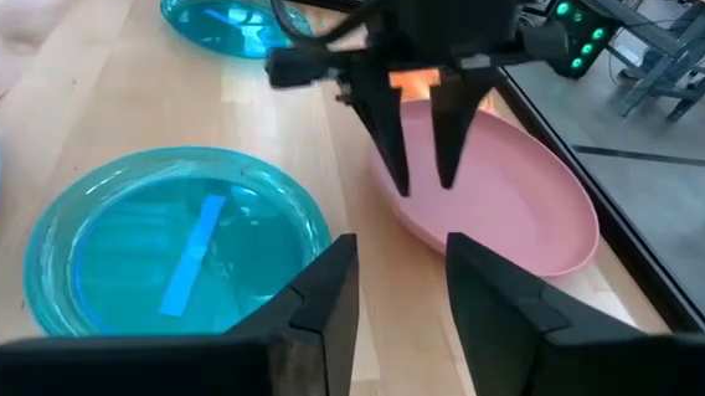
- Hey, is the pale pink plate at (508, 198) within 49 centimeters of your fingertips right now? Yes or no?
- yes
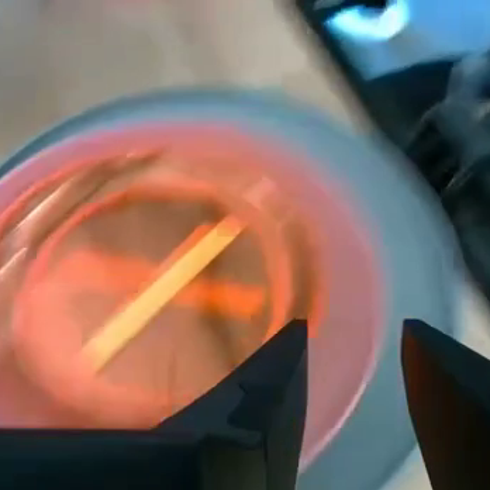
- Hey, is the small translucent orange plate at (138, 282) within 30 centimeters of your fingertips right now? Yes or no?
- yes
